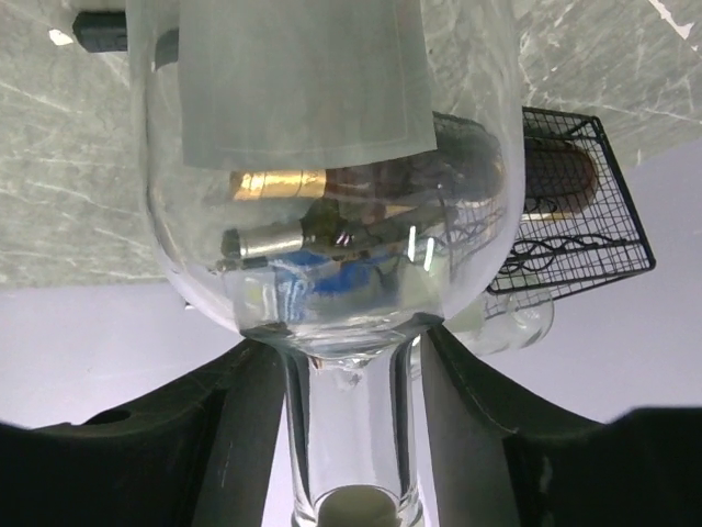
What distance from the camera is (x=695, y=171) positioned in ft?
1.828

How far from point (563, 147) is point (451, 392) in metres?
0.385

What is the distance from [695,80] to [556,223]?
170mm

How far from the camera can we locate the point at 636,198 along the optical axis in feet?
2.001

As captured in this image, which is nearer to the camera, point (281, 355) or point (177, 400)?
point (177, 400)

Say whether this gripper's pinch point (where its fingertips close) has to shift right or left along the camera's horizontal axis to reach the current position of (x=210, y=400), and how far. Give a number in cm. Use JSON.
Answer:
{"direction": "left", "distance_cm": 2.4}

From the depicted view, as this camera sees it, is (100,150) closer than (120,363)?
Yes

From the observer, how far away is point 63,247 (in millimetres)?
460

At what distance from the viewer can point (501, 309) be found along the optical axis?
0.493 m

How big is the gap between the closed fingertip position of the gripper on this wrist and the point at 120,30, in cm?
17.1

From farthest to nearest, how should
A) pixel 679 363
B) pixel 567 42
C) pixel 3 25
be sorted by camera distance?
1. pixel 679 363
2. pixel 567 42
3. pixel 3 25

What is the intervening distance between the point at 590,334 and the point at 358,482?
25.14 inches

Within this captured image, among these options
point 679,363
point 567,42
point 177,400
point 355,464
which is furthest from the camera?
point 679,363

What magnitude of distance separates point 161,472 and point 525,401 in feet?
0.180

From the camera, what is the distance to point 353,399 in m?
0.116

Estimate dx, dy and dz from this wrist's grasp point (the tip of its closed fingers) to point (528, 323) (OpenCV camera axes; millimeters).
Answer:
(182, 44, 334)

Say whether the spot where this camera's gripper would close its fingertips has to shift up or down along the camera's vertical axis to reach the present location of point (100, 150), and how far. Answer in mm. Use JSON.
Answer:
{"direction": "up", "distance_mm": 92}

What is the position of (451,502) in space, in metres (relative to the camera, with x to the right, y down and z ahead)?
(0.017, 0.041, 0.082)

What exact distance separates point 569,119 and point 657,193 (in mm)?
266

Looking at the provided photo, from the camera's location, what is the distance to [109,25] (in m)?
0.211

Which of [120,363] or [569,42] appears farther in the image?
[120,363]

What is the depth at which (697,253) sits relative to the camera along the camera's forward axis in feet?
1.842

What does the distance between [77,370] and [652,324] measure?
73.5cm

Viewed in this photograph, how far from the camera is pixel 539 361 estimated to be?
71.9 centimetres

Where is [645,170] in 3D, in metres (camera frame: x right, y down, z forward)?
(0.382, -0.120, 0.597)

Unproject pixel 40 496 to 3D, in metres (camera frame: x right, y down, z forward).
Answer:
(-0.029, 0.021, 0.045)

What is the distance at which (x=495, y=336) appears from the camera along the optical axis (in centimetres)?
49.3
